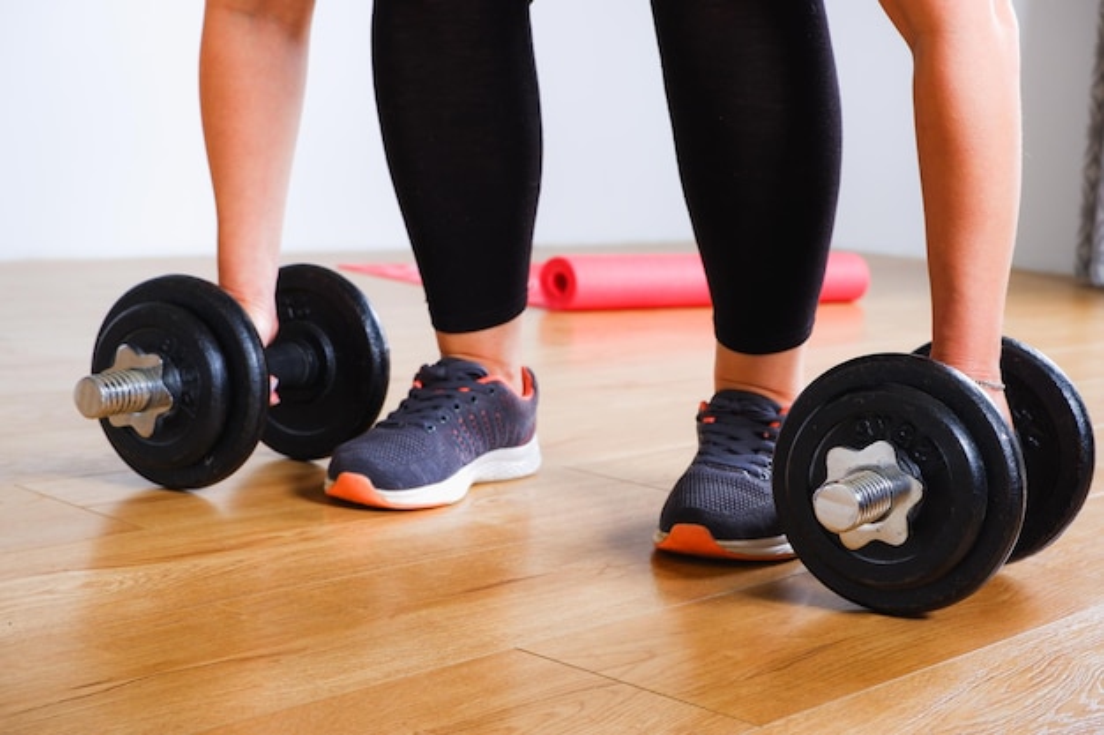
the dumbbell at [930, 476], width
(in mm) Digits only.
200
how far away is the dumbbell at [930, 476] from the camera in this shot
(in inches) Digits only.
71.9
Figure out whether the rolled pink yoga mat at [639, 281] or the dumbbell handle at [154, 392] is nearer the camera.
dumbbell handle
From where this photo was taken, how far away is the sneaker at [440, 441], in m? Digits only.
2.212
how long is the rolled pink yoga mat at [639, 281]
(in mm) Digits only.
935
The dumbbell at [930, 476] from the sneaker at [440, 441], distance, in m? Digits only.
0.560
